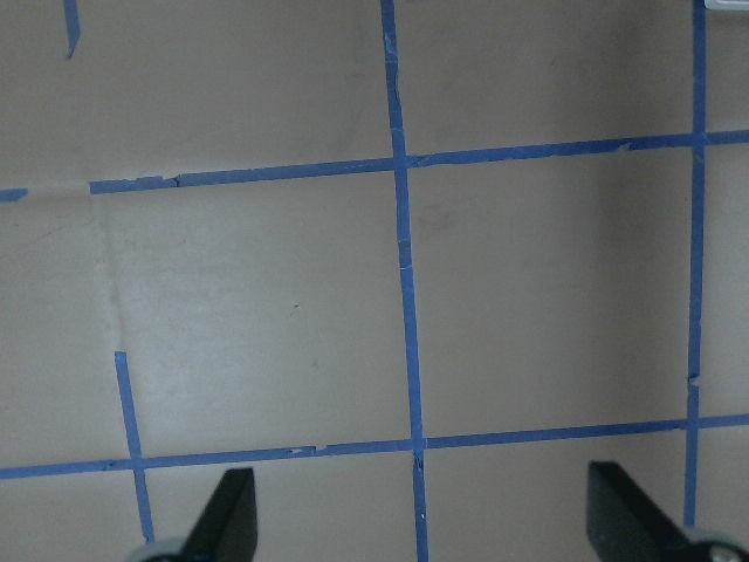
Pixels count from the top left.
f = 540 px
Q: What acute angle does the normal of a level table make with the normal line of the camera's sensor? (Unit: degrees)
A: 10
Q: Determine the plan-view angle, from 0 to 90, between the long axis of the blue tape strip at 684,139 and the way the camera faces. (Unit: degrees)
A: 84
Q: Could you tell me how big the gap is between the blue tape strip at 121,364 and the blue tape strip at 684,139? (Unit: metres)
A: 0.288
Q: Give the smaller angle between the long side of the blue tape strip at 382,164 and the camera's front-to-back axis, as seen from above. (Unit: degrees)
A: 84
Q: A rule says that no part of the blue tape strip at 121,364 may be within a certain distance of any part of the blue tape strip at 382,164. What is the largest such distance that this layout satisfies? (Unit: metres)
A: 0.134
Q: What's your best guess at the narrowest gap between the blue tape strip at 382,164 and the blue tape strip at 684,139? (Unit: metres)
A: 0.013
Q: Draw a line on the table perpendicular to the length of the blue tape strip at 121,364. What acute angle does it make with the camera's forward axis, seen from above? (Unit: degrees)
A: 86
